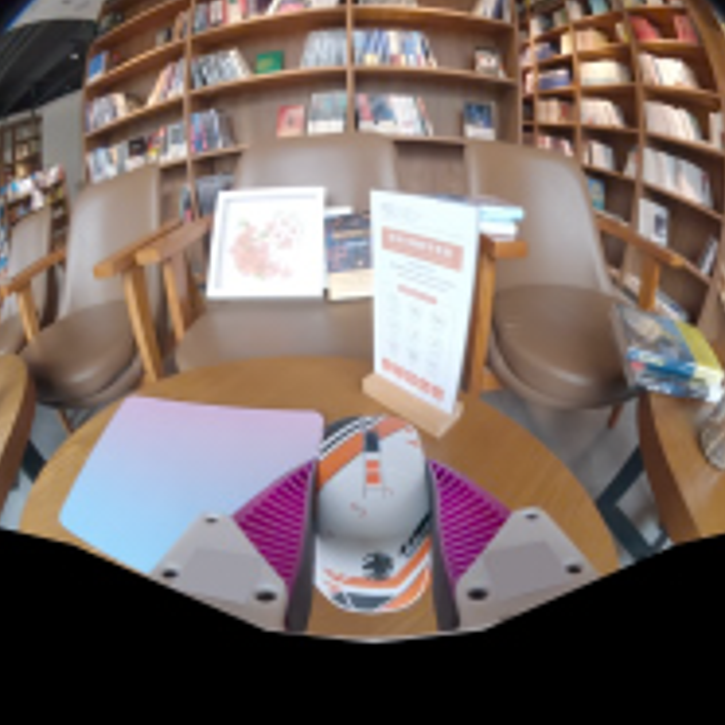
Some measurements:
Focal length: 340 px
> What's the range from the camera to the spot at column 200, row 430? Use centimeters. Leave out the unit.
32.6
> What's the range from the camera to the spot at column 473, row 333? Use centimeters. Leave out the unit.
67.6
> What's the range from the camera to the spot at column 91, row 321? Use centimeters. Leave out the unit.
74.9
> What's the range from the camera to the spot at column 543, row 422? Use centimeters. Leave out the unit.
102.7
